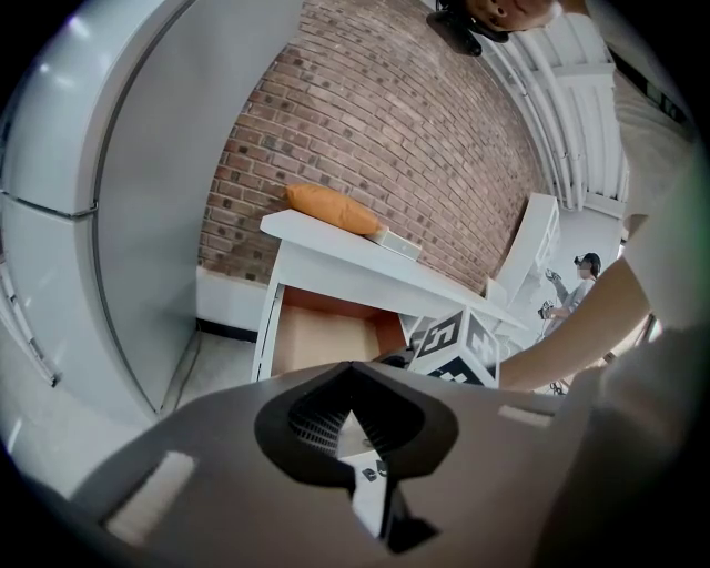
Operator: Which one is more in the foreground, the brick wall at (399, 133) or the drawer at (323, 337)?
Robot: the drawer
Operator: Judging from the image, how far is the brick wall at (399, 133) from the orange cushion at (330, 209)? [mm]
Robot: 567 mm
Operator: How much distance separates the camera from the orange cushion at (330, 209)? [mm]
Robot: 568 mm
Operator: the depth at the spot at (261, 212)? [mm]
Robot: 635 mm
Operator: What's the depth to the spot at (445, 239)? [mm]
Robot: 1018 mm
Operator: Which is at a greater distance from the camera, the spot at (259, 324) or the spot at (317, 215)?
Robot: the spot at (259, 324)
